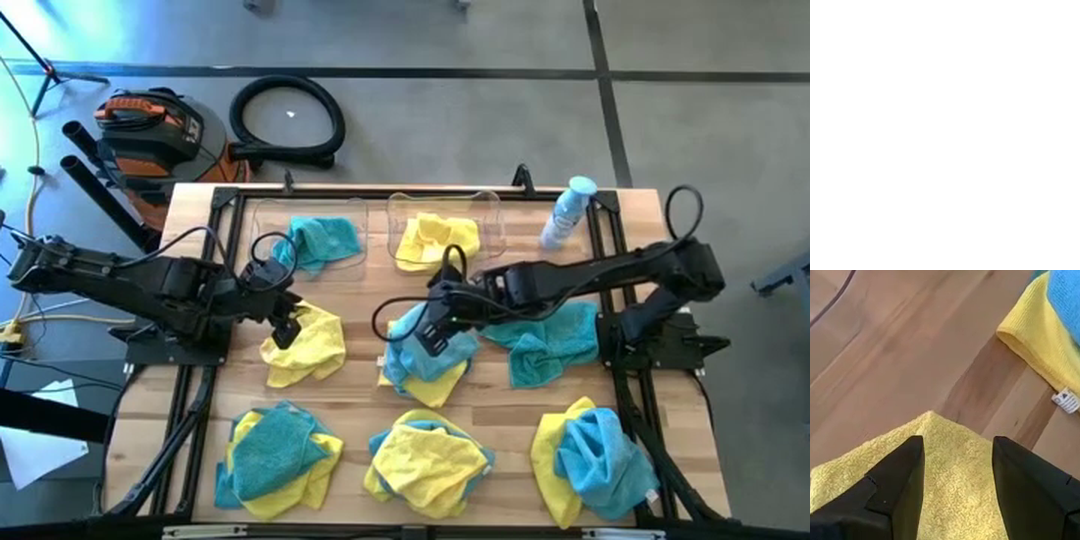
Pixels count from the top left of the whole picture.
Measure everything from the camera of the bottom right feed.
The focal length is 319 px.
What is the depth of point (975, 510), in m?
0.217
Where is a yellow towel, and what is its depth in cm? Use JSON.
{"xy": [1063, 365], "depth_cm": 28.8}
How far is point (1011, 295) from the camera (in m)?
0.325
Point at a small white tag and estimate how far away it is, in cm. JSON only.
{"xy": [1067, 402], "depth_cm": 28.6}
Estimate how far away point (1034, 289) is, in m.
0.304
